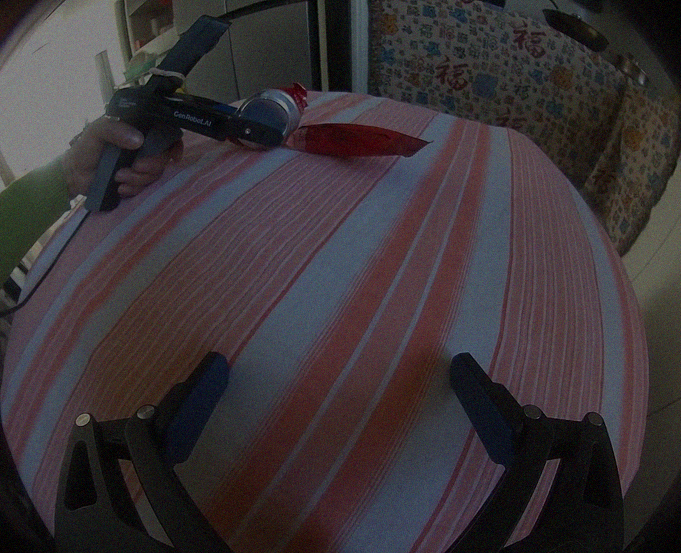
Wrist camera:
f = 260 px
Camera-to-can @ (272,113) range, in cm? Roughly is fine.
19
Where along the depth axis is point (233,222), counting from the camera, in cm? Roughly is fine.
17
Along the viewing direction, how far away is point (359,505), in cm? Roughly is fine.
7
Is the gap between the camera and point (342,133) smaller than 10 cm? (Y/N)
N
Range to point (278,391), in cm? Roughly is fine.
10
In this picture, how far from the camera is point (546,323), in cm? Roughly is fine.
11
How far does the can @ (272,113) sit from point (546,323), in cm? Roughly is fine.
25
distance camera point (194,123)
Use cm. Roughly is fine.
15
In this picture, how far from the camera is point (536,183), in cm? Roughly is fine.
20
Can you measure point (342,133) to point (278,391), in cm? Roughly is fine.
19
